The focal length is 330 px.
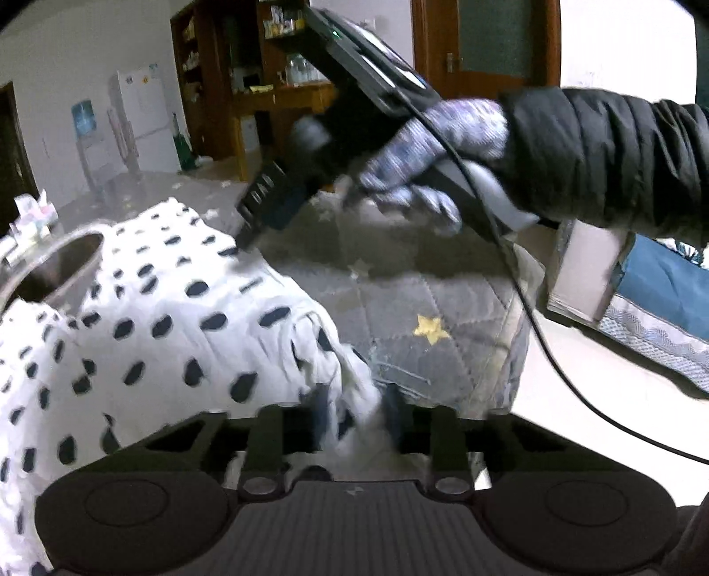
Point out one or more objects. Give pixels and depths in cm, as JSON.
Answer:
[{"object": "dark puffy sleeve", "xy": [612, 155], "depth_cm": 13.7}]

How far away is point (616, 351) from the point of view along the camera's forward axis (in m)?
0.917

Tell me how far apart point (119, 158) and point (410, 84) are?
405.4 centimetres

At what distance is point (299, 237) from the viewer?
1.006 feet

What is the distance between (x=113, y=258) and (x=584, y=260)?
1.173 metres

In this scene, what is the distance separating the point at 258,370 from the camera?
181 mm

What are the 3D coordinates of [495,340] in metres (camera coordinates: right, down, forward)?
(0.087, 0.018, 0.194)

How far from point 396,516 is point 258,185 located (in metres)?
0.186

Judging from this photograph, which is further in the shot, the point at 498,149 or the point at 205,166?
the point at 205,166

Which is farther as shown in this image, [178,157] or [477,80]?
[178,157]

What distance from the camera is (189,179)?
1.777ft

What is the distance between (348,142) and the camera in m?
0.168

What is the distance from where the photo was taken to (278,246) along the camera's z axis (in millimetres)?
298

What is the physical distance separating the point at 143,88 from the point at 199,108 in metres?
0.851

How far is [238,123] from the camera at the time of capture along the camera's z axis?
5.491ft

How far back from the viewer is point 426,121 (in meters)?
0.152

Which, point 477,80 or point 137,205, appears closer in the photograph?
point 137,205

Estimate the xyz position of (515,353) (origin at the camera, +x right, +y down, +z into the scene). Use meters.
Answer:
(0.097, 0.026, 0.185)
